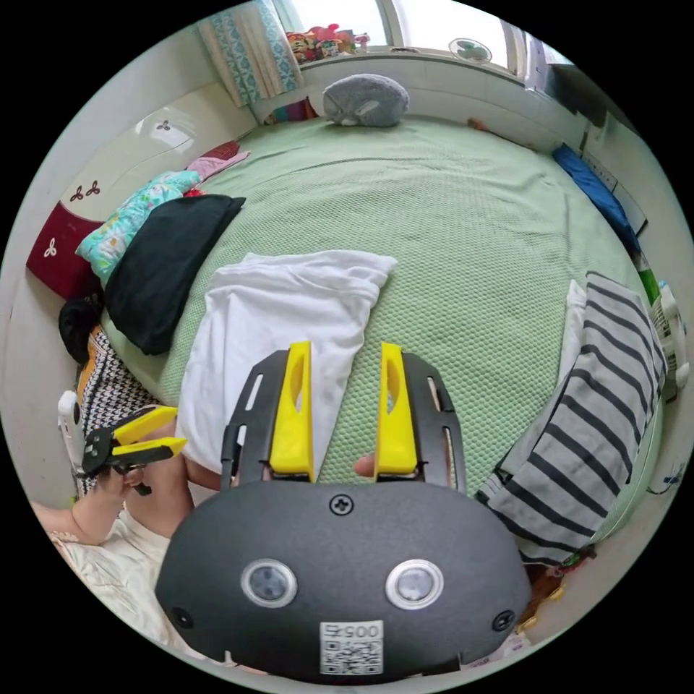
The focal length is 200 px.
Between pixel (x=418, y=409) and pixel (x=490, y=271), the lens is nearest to pixel (x=418, y=409).
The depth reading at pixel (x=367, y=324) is 22.3 centimeters.
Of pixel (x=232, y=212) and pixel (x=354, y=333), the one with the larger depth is pixel (x=232, y=212).
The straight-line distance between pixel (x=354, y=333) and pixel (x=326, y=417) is 9.1 centimeters.
